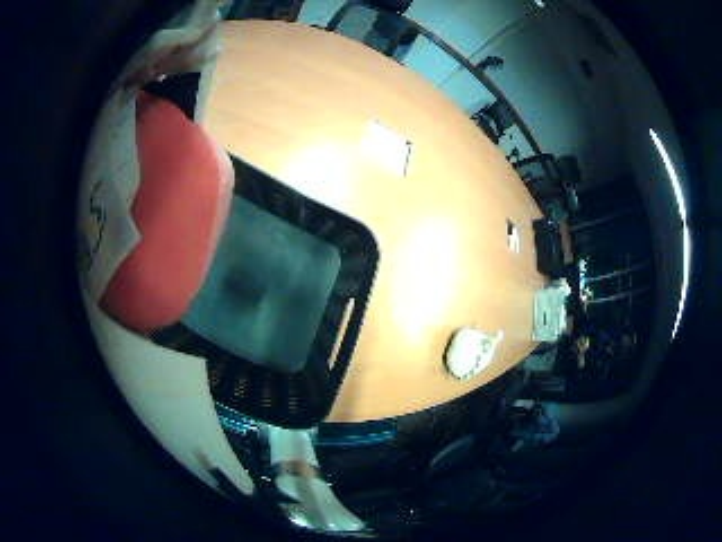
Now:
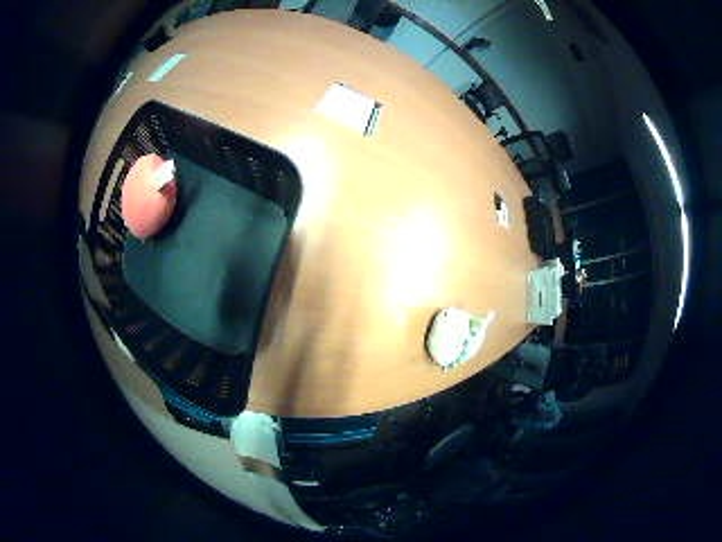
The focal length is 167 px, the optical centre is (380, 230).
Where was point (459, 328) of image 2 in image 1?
[473, 346]
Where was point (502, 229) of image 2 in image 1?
[512, 253]
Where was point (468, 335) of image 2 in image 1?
[480, 351]
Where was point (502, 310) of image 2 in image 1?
[509, 329]
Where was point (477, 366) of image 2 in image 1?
[485, 379]
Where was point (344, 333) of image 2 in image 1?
[382, 351]
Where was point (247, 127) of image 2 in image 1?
[295, 165]
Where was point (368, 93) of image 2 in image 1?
[401, 130]
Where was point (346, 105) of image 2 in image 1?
[383, 144]
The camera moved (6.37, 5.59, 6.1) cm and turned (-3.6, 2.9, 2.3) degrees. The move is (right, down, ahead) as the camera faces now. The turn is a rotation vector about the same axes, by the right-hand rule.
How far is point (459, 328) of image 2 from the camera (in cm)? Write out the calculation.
Match in image 1: (473, 346)
Lens distortion: too large to triangulate
Depth by eye ~ 29.7 cm
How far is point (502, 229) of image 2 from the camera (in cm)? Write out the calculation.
Match in image 1: (512, 253)
Lens distortion: too large to triangulate
Depth by eye ~ 67.4 cm
